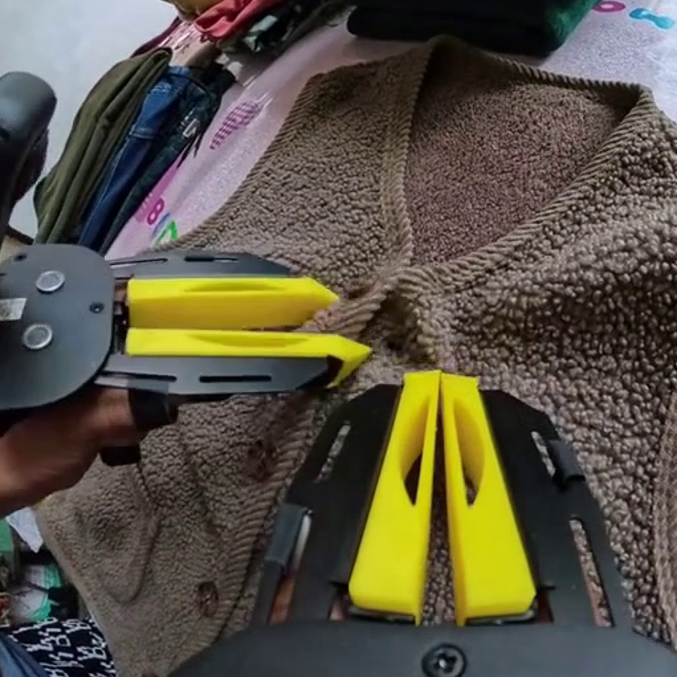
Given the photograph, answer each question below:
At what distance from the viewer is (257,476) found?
217 millimetres

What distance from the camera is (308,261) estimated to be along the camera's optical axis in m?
0.249

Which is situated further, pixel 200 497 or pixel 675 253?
pixel 200 497

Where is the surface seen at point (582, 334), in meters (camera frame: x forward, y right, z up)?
(0.144, 0.109, 0.004)

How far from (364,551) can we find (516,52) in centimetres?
37.4

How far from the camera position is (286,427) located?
0.213 metres

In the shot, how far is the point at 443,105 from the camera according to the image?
25.1cm

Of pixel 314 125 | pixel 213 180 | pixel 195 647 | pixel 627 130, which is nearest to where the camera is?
pixel 627 130

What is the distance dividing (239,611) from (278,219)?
274 mm

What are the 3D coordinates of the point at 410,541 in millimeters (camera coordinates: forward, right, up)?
(64, 12, -39)

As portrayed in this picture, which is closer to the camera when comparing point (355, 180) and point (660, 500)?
point (660, 500)

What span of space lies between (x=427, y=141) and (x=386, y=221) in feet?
0.248

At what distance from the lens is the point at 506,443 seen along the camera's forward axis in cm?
8.1

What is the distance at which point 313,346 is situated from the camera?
0.556 ft

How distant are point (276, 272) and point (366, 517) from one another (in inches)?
5.65

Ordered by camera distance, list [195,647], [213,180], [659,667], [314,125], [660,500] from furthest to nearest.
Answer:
[213,180] → [314,125] → [195,647] → [660,500] → [659,667]

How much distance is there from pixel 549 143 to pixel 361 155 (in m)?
0.133

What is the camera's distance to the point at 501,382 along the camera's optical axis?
16.1cm

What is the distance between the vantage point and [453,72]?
0.825 ft

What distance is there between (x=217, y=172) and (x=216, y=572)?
15.61 inches

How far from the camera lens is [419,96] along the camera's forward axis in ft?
0.870

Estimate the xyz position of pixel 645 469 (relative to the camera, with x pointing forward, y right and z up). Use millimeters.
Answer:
(116, 129, -56)

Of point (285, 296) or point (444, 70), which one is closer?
point (285, 296)
